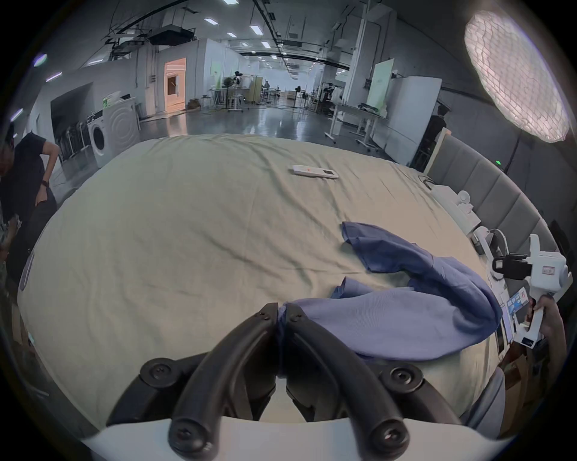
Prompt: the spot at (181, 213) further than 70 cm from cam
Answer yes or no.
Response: No.

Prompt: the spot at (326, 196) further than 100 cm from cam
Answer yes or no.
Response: No.

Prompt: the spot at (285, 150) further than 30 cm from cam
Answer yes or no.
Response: Yes.

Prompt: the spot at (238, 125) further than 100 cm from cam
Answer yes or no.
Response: Yes.

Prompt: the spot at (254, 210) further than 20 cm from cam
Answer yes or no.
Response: Yes.

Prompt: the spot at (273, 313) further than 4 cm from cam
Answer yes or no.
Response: Yes.

